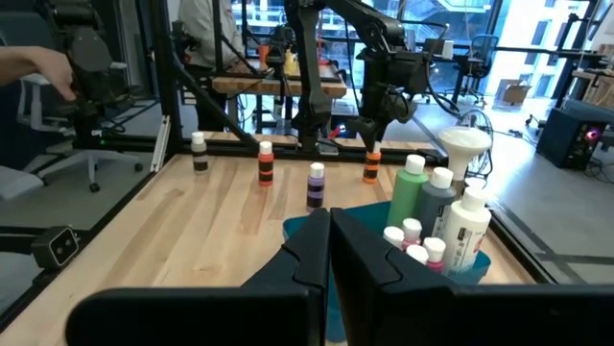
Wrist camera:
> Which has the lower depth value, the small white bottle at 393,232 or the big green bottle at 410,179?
The small white bottle
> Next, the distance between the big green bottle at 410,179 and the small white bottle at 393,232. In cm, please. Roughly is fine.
10 cm
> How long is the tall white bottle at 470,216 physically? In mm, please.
116 mm
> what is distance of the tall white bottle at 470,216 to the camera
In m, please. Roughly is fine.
0.39 m
